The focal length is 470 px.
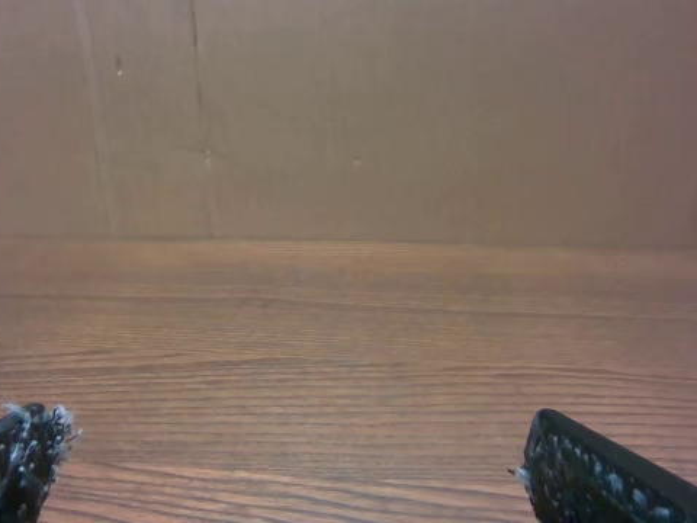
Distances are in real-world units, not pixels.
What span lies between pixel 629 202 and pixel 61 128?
0.729 meters

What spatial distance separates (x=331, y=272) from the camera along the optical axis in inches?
21.94

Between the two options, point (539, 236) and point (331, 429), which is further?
point (539, 236)

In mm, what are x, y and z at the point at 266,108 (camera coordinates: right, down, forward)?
(-101, -187, 567)

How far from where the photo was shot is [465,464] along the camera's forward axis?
31.8 cm

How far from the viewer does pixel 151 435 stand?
1.059ft

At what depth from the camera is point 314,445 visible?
32.4cm

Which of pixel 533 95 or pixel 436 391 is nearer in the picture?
pixel 436 391

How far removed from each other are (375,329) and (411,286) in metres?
0.095

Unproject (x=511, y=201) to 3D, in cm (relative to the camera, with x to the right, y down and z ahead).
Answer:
(20.5, -7.7, 62.2)

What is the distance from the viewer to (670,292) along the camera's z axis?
0.541 meters

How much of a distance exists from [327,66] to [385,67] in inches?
2.64

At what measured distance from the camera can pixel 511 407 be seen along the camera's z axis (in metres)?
0.368

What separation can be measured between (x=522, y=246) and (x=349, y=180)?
0.789 ft

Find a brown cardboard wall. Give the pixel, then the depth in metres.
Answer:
(421, 118), 0.576 metres

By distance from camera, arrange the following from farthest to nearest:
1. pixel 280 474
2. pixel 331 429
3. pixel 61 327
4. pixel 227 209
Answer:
pixel 227 209, pixel 61 327, pixel 331 429, pixel 280 474

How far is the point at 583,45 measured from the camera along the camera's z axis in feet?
1.784

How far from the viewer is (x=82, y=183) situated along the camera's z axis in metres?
0.603
